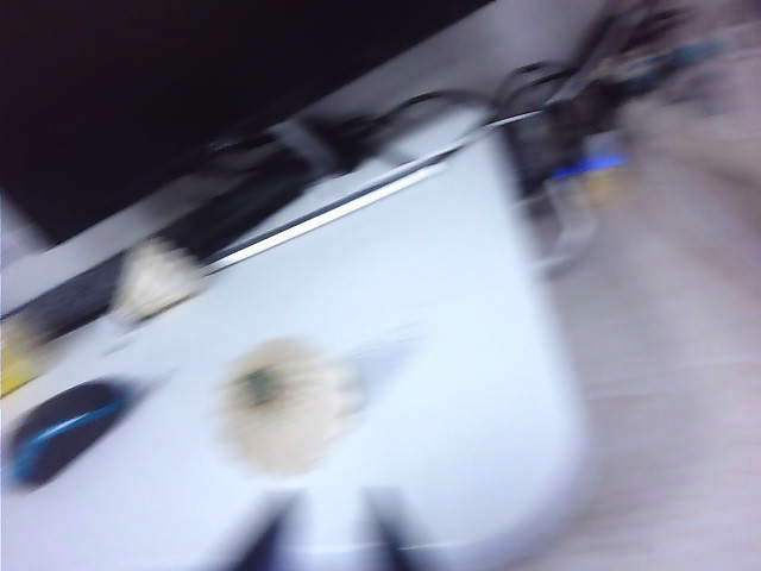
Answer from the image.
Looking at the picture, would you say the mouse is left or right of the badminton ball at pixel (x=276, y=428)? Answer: Left.
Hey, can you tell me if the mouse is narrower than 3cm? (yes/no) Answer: No.
